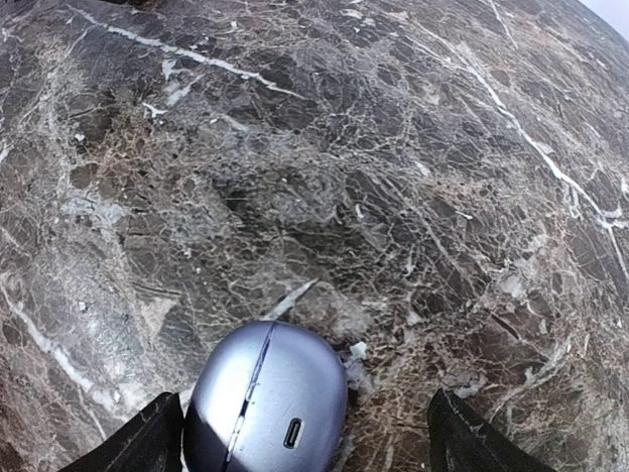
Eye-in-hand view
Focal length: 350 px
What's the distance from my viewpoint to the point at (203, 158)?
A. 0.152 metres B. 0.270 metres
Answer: A
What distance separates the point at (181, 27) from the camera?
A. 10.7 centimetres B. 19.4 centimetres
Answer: B
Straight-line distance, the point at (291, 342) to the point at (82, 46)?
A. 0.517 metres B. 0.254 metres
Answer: B
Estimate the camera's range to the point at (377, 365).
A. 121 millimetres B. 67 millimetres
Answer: A
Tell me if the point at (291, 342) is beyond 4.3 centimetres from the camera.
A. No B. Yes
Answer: B
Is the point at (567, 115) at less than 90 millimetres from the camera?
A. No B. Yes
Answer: A
